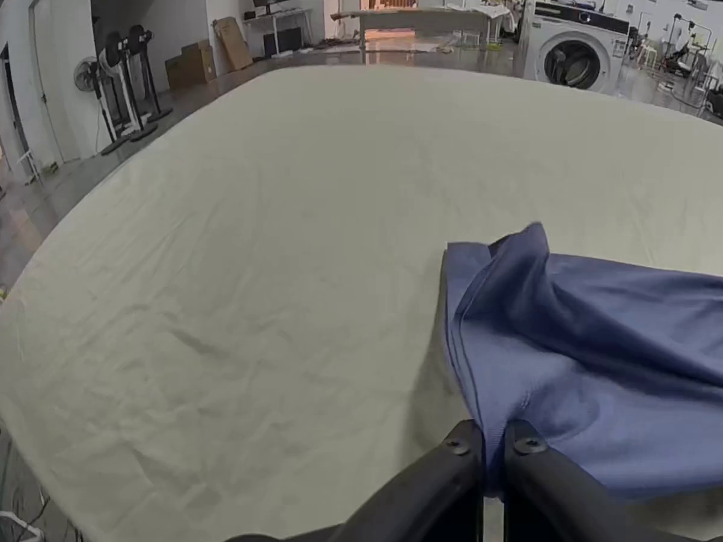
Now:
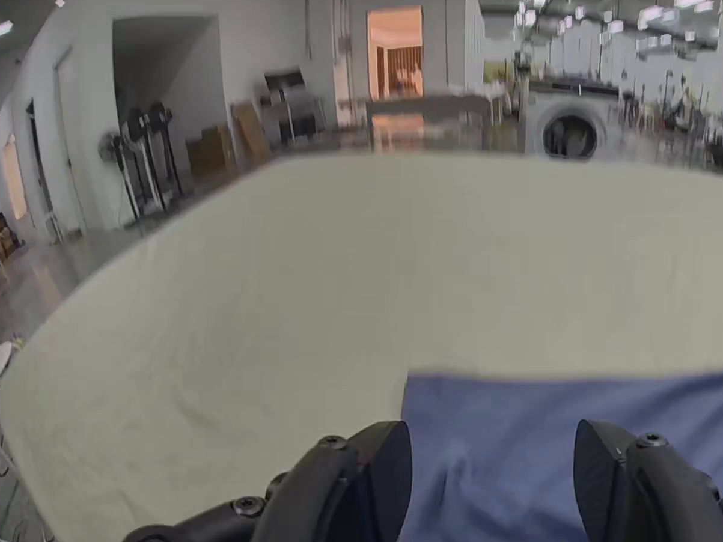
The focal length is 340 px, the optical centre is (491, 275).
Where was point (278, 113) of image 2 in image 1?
[263, 27]
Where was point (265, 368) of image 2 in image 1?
[275, 287]
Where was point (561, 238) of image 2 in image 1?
[571, 165]
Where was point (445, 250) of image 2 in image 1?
[456, 167]
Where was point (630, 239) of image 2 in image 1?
[638, 174]
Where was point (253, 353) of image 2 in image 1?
[260, 271]
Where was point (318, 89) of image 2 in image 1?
[306, 2]
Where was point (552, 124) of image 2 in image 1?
[554, 49]
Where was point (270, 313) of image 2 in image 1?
[274, 229]
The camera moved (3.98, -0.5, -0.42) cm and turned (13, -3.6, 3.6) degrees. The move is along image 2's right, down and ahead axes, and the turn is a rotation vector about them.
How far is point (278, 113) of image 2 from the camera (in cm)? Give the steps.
Match in image 1: (263, 27)
Lens distortion: too large to triangulate
Depth by eye: about 468.5 cm
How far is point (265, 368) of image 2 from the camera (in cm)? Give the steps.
Match in image 1: (275, 287)
Lens distortion: too large to triangulate
Depth by eye: about 26.7 cm
